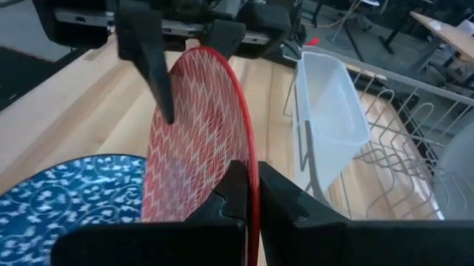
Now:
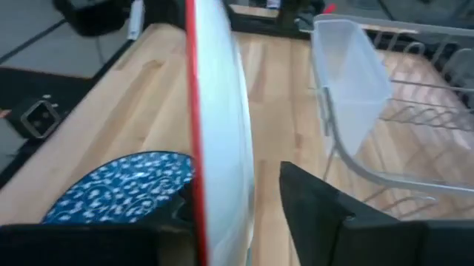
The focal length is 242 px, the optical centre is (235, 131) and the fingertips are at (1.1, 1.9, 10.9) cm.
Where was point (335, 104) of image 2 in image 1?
[315, 140]
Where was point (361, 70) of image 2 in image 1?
[340, 108]
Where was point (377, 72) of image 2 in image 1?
[357, 115]
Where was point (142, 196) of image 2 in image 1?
[103, 203]
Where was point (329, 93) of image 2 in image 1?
[310, 127]
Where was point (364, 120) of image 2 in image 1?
[341, 160]
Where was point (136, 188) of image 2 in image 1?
[98, 193]
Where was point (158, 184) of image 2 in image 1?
[123, 192]
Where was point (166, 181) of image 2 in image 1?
[133, 190]
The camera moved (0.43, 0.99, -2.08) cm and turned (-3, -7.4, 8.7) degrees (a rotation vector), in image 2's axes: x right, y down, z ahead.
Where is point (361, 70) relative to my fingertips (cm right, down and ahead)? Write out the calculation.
Match in image 1: (340, 108)
Lens distortion: small
Without the rotation = (340, 108) rotated by (3, 7.4, -8.7) degrees = (374, 74)
Parallax in x = 374 - 361 = 13 px
Pixels from centre = 374 - 235 = 139 px
Depth = (focal length * move right - pixels from centre * move ahead) / parallax = (242 * 0.43 - 139 * (-2.08)) / 13 = (104.06 - (-289.12)) / 13 = 393.18 / 13 = 30.2 cm
Right of the camera = (x - centre x) * depth / focal length = (361 - 235) * 30.2 / 242 = 15.7 cm
Down from the camera = (y - centre y) * depth / focal length = (70 - 131) * 30.2 / 242 = -7.6 cm
From the fingertips = (right, down, depth) - fingertips = (15.7, -7.6, 30.2) - (1.1, 1.9, 10.9) = (14.6, -9.5, 19.3) cm
Between the fingers? no
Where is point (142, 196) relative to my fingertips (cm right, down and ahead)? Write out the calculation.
Match in image 1: (103, 203)
Lens distortion: too large to triangulate
Depth by eye: about 28.5 cm
Right of the camera = (x - centre x) * depth / focal length = (142 - 235) * 28.5 / 242 = -11.0 cm
Down from the camera = (y - centre y) * depth / focal length = (196 - 131) * 28.5 / 242 = 7.7 cm
From the fingertips = (right, down, depth) - fingertips = (-11.0, 7.7, 28.5) - (1.1, 1.9, 10.9) = (-12.1, 5.8, 17.6) cm
Between the fingers? no
